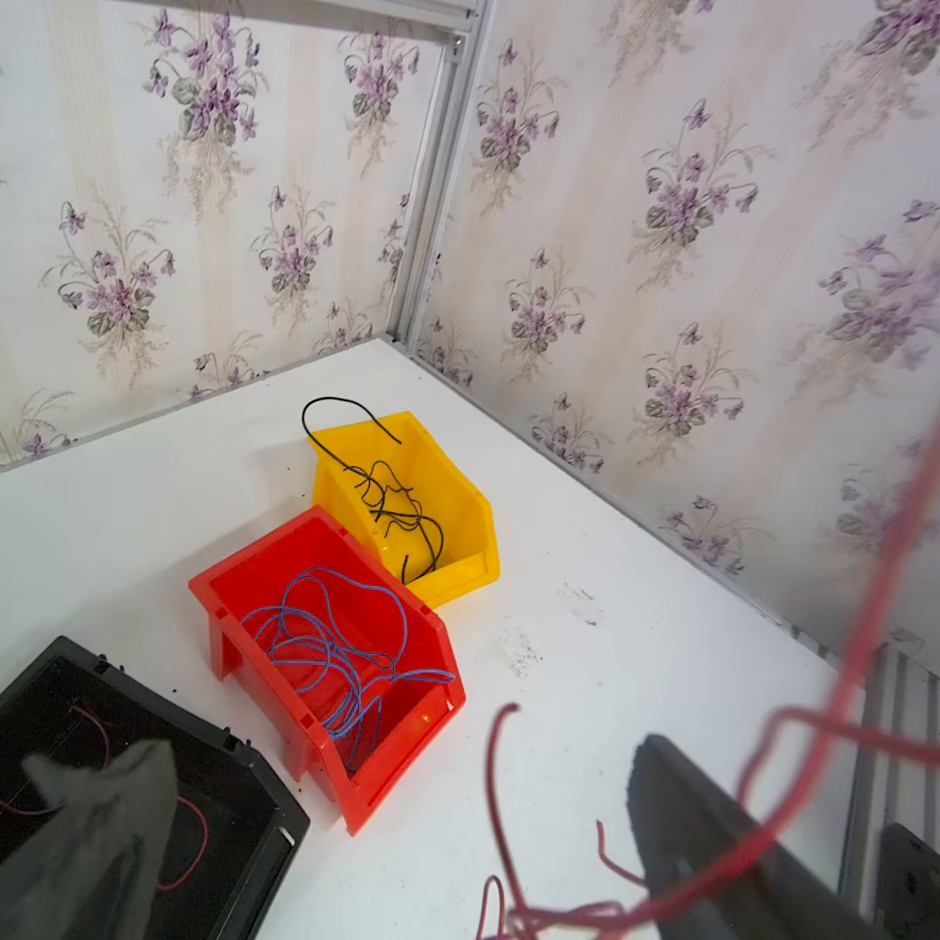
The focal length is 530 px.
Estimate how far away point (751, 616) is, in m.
0.58
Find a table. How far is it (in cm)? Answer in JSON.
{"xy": [69, 529], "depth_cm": 46.1}
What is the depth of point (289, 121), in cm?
56.4
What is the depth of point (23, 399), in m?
0.50
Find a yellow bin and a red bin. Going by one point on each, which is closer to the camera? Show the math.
Yellow bin: at (464, 522), depth ≈ 50.7 cm
Red bin: at (387, 775), depth ≈ 34.4 cm
Comparison: 34.4 < 50.7
Closer: red bin
